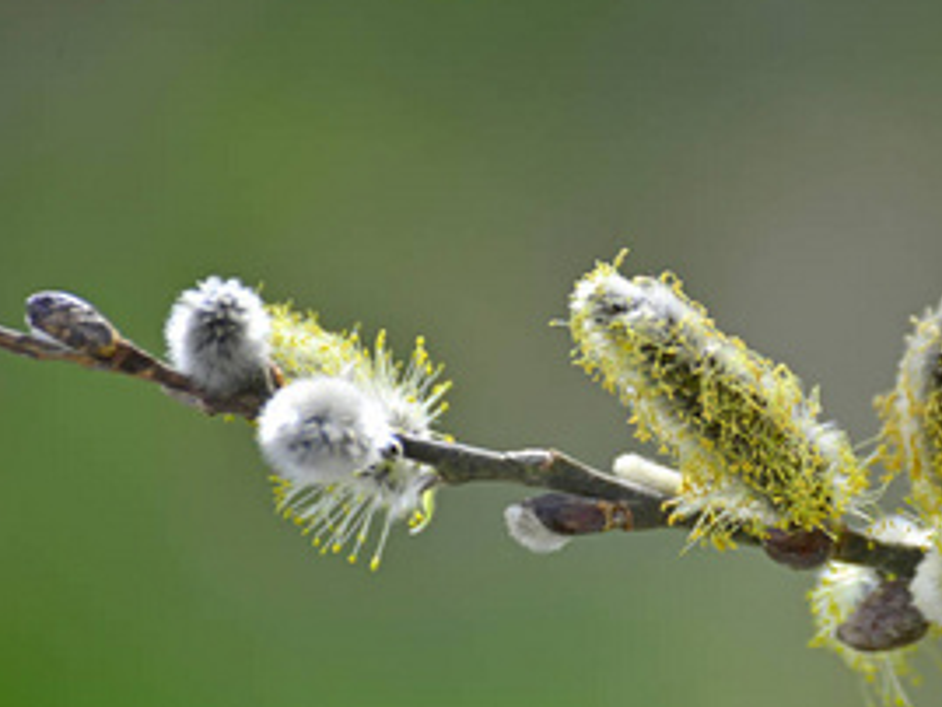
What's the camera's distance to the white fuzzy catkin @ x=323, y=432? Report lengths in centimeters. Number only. 20.3
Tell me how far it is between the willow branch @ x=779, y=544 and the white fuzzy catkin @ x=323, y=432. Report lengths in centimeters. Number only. 4.6
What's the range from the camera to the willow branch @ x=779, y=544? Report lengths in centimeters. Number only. 22.1
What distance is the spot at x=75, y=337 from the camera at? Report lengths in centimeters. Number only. 20.2
